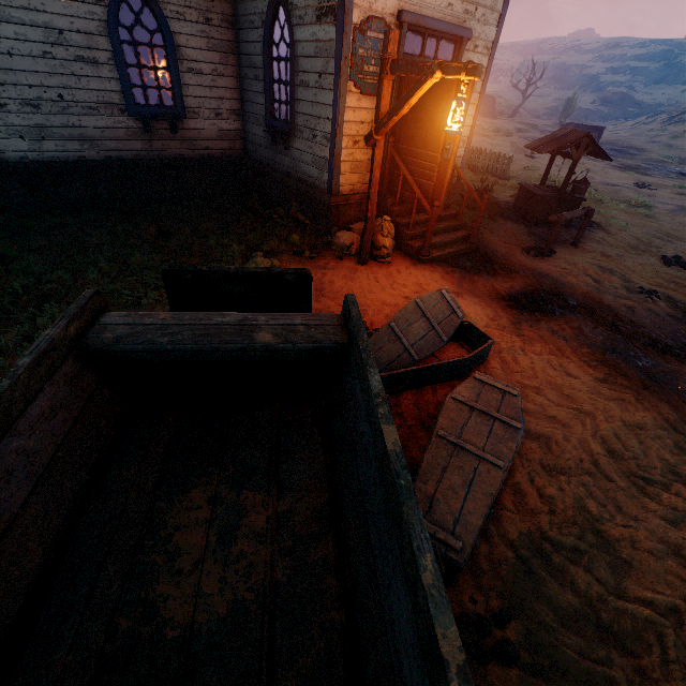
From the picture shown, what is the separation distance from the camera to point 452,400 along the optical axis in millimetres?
3342

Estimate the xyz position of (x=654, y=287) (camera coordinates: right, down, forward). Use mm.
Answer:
(6351, -1126, 6996)

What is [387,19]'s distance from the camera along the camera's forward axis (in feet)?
18.5

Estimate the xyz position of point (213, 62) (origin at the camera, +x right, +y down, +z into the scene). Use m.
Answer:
(-2.91, -6.32, 7.73)

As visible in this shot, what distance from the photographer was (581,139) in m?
8.94

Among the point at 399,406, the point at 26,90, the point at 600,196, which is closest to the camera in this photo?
the point at 399,406

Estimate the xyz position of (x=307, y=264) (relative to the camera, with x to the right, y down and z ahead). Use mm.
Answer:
(-675, -1481, 6449)

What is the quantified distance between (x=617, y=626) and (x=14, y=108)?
1081cm

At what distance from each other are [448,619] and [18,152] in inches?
386

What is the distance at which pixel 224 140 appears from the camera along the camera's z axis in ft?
28.5

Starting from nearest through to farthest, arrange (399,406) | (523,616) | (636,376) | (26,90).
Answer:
(523,616)
(399,406)
(636,376)
(26,90)

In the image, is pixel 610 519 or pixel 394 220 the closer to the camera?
pixel 610 519

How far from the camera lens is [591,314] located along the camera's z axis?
19.2 ft

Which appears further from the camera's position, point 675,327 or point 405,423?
point 675,327

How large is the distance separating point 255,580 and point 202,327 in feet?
4.38

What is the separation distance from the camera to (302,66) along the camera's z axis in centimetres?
628

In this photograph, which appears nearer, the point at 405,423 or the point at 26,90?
the point at 405,423

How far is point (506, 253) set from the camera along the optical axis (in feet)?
25.8

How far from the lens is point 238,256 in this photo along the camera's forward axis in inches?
233

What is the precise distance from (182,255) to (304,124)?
3494mm

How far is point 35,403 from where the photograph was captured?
61.0 inches

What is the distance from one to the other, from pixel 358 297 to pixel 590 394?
340 cm

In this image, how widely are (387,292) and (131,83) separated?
53.4 feet
